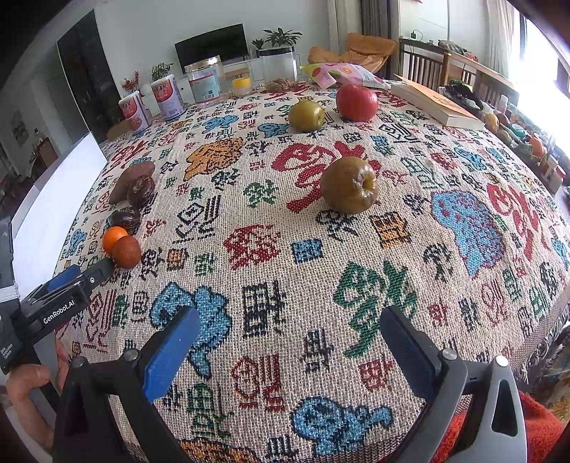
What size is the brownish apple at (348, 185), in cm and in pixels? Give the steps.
Real size ≈ 4.7 cm
Endpoints: (336, 160), (362, 212)
Size in the image = √((362 - 336)² + (212 - 160)²) = 58 px
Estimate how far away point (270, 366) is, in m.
0.124
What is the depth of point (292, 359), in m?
0.125
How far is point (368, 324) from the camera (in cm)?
13.1
